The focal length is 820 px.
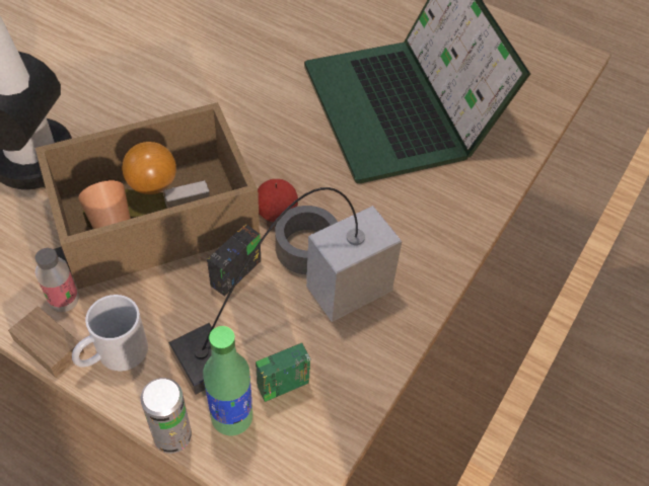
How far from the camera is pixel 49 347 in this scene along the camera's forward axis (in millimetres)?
1182

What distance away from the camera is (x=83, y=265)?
1239mm

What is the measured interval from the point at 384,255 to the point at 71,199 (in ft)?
1.82

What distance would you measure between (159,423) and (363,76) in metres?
0.81

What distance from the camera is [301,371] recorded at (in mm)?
1156

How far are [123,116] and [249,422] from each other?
2.134 feet

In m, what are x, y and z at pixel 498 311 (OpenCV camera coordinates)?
(0.448, 0.176, 2.109)

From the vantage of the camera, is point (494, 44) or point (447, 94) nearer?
point (494, 44)

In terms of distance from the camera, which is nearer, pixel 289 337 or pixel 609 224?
pixel 609 224

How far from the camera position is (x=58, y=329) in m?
1.20

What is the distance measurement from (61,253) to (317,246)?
1.378ft

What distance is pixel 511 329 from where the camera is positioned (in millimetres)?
2079

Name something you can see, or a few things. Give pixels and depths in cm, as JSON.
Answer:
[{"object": "mug", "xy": [114, 324], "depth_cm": 122.4}, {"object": "box", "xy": [233, 259], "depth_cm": 123.6}, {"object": "cup", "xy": [104, 204], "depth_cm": 125.2}, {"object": "block", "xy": [186, 193], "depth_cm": 130.9}]

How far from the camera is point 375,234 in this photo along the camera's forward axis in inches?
46.93

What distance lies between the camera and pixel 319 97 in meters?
1.53

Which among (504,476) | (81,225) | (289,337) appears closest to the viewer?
(289,337)

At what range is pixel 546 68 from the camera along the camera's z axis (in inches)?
63.79

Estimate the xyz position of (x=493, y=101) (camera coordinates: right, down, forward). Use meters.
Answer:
(0.289, -0.242, 1.398)
